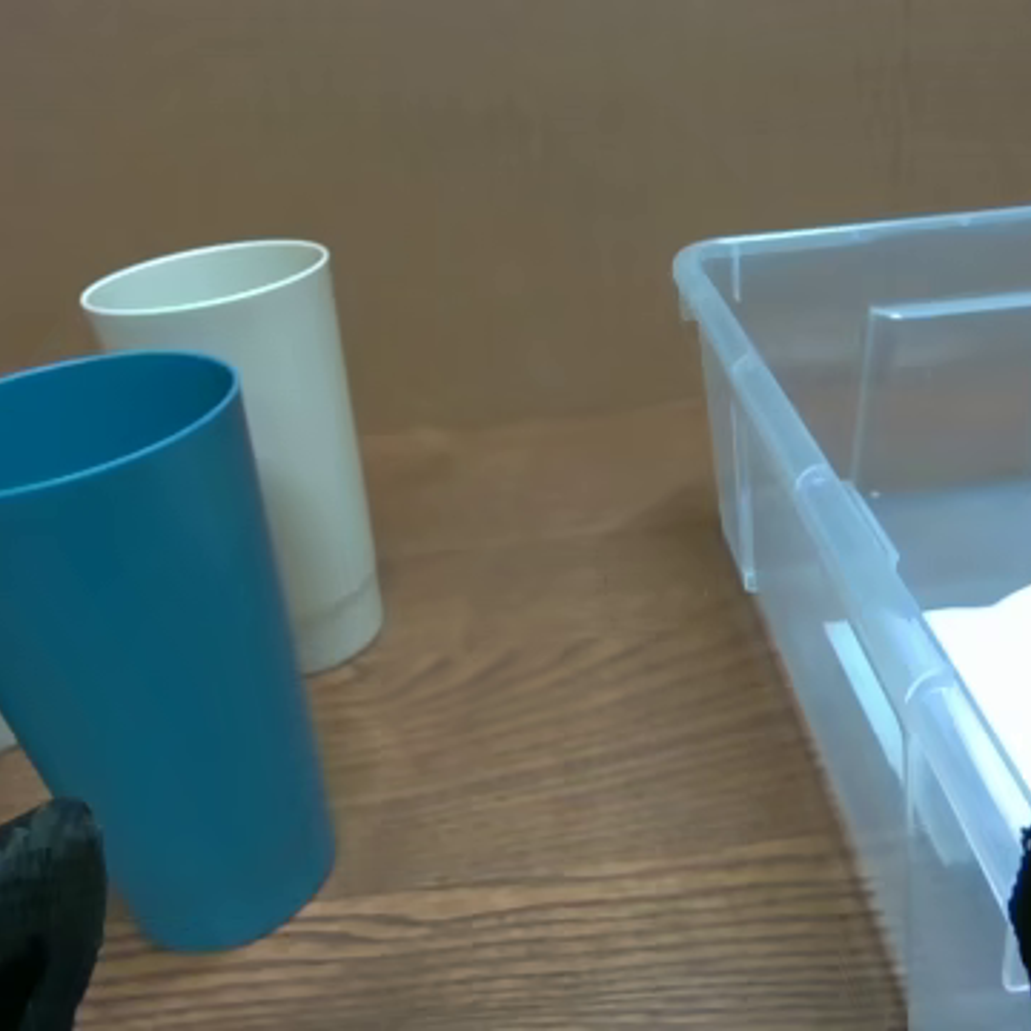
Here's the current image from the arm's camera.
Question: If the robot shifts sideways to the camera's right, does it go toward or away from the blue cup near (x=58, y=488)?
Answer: Away from

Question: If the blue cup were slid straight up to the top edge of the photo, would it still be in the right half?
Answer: No

